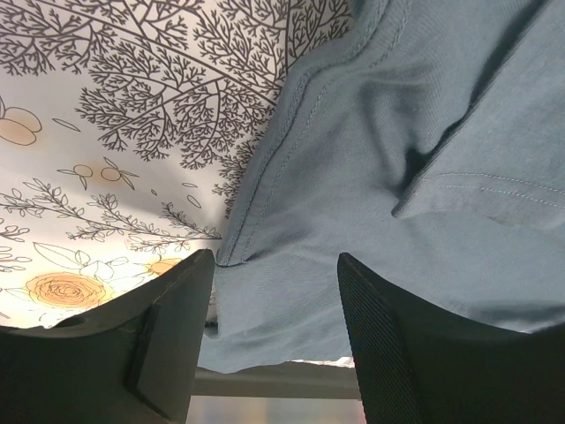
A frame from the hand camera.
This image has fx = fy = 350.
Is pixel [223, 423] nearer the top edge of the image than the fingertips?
No.

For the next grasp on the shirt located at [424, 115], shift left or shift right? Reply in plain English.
From what I can see, right.

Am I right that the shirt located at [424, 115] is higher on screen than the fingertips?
Yes.

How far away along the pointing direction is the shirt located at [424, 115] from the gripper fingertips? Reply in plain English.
Approx. 10 mm.

